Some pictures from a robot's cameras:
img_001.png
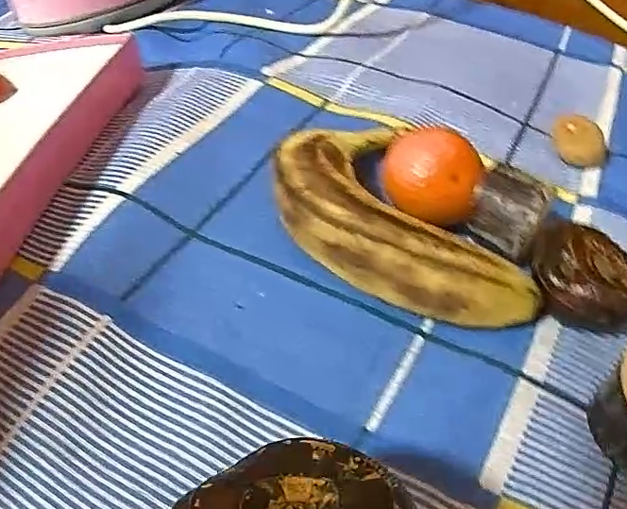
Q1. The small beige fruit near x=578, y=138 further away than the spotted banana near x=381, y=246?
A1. yes

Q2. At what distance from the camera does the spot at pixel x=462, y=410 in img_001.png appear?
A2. From the lens, the spot at pixel x=462, y=410 in img_001.png is about 17.0 cm away.

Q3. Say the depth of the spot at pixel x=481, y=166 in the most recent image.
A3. The range from the camera to the spot at pixel x=481, y=166 in the most recent image is 21.3 cm.

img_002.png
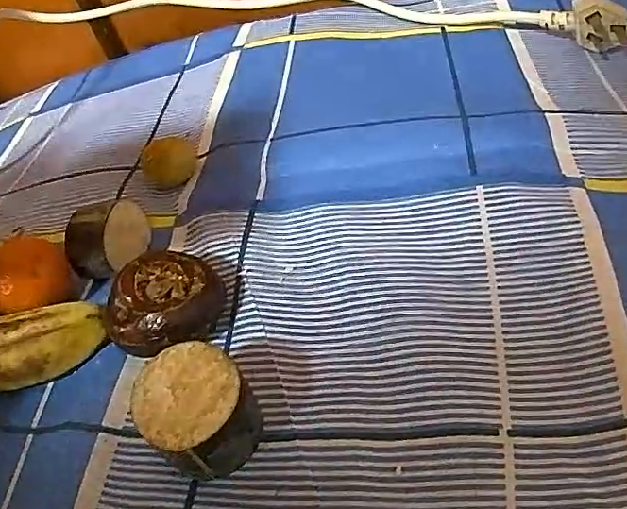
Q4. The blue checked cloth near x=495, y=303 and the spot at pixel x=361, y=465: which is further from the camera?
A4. Of the blue checked cloth near x=495, y=303 and the spot at pixel x=361, y=465, the one sitting further away is the blue checked cloth near x=495, y=303.

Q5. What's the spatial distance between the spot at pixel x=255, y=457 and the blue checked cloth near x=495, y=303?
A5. The direct distance between the spot at pixel x=255, y=457 and the blue checked cloth near x=495, y=303 works out to 9.4 cm.

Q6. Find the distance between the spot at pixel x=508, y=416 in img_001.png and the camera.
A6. Relative to the camera, the spot at pixel x=508, y=416 in img_001.png sits at a depth of 16.8 cm.

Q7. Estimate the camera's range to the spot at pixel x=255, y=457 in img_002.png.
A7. The camera sees the spot at pixel x=255, y=457 in img_002.png at a depth of 16.9 cm.

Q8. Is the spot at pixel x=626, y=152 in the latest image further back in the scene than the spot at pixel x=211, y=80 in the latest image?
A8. no

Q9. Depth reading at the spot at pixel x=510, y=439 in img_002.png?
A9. The range from the camera to the spot at pixel x=510, y=439 in img_002.png is 15.3 cm.

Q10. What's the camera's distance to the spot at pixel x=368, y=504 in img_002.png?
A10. Relative to the camera, the spot at pixel x=368, y=504 in img_002.png sits at a depth of 14.9 cm.

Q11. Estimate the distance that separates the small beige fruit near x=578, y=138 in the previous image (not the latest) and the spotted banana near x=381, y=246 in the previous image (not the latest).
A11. The real-world distance between the small beige fruit near x=578, y=138 in the previous image (not the latest) and the spotted banana near x=381, y=246 in the previous image (not the latest) is approximately 13.6 cm.

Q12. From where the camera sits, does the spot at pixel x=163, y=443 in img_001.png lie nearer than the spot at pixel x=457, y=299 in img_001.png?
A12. yes

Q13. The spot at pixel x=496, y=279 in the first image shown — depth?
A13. Seen from the camera, the spot at pixel x=496, y=279 in the first image shown lies at a depth of 18.3 cm.

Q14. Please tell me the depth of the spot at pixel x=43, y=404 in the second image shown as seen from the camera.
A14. The camera's distance to the spot at pixel x=43, y=404 in the second image shown comes out to 20.4 cm.

